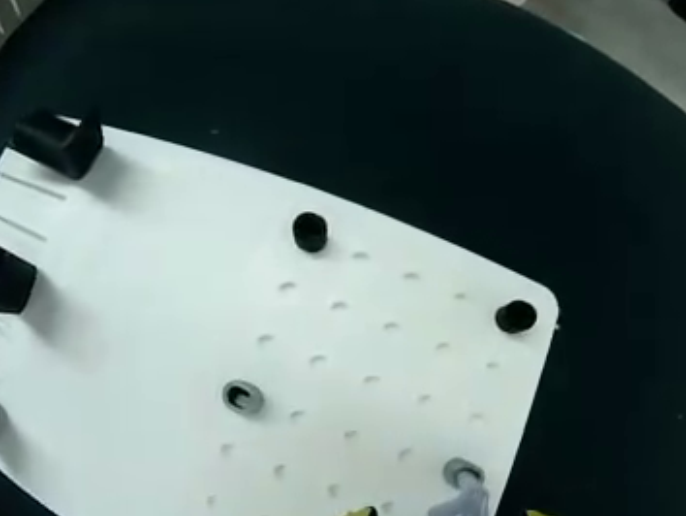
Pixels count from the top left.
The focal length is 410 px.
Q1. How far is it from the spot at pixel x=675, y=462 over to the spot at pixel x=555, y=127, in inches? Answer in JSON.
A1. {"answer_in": 7.3}

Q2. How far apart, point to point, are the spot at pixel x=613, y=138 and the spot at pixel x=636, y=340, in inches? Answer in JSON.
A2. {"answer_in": 4.5}

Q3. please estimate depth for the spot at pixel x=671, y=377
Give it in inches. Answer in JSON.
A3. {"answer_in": 5.7}

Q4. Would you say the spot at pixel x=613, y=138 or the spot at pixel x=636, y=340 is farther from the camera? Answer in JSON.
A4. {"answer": "spot at pixel x=613, y=138"}

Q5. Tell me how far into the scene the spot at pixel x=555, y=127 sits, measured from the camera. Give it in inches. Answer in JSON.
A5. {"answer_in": 7.3}

